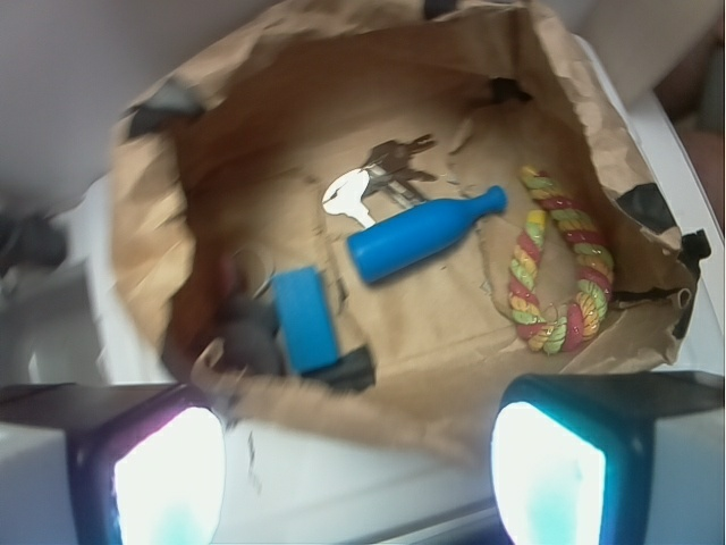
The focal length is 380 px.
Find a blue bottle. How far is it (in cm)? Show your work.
Location: (424, 229)
Edge pixels: (354, 263), (503, 192)
Apparent size = √((503 − 354)² + (263 − 192)²) = 165 px
Actual size ≈ 10.9 cm
Depth = focal length × actual size / apparent size = 380 × 10.9 / 165 = 25.1 cm
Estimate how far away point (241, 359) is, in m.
0.22
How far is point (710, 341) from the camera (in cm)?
22.4
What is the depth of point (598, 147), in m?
0.15
